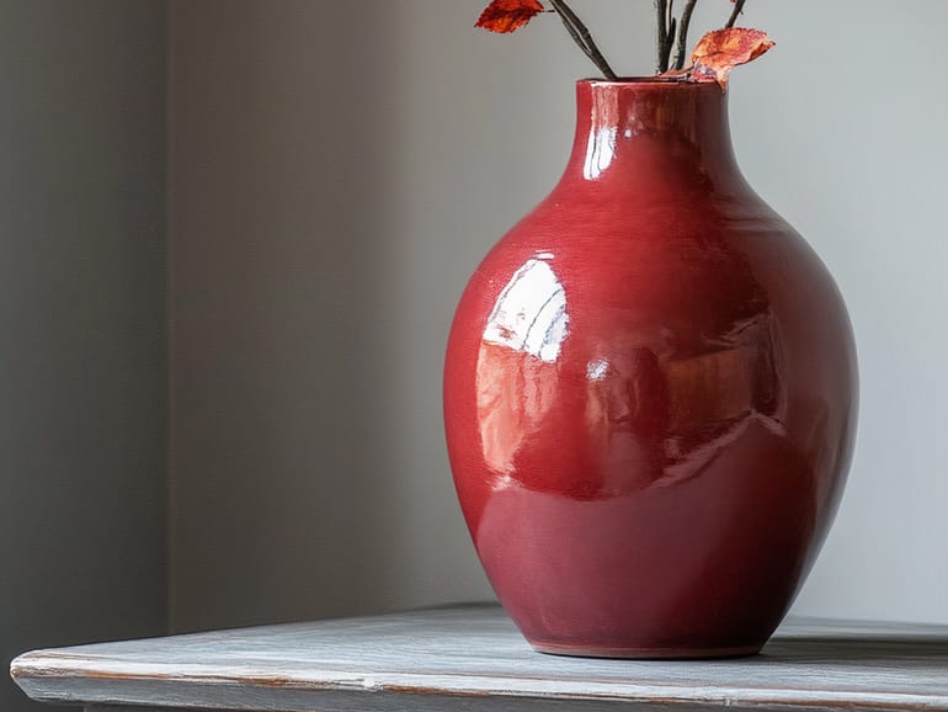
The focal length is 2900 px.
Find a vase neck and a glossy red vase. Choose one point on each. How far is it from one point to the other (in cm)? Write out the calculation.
Vase neck: pixel (654, 132), depth ≈ 153.3 cm
Glossy red vase: pixel (650, 394), depth ≈ 145.9 cm
Offset in the image plane ≈ 13.1 cm
Depth offset = 153.3 − 145.9 = 7.4 cm
Distance = √(offset in the image plane² + depth offset²) = √(13.1² + 7.4²) = 15.0 cm
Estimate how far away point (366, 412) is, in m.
1.969
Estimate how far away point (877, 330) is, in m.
1.852
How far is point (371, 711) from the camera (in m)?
1.439
